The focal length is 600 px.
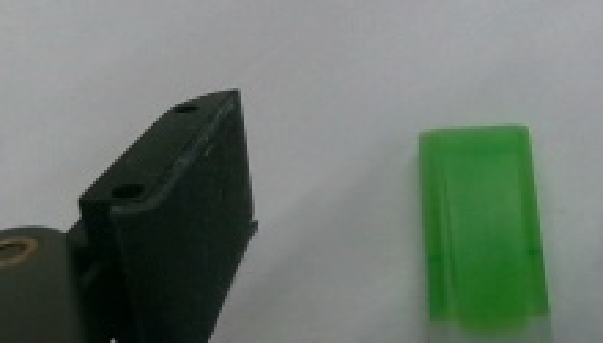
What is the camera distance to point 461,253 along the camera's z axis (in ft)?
0.369

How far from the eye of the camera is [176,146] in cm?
9.1

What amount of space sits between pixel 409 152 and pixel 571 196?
3.7 cm

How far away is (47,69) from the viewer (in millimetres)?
153

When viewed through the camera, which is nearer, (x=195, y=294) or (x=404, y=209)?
(x=195, y=294)

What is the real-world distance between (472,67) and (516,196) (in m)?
0.037

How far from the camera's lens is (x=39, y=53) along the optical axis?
155 mm

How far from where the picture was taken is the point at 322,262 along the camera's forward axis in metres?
0.131

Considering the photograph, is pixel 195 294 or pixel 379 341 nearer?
pixel 195 294

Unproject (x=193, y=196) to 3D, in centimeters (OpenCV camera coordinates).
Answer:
(-1.5, 0.4, 9.0)

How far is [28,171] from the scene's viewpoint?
14.8 centimetres

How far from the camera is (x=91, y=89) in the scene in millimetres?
150

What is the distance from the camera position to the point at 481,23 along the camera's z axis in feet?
0.450

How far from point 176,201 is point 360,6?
3.15 inches

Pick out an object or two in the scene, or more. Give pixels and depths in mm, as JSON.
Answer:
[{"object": "highlighter", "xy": [489, 341], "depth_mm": 108}]

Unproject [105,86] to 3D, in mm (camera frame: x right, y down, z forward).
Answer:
(-45, -20, 150)

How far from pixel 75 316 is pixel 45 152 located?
0.294 feet
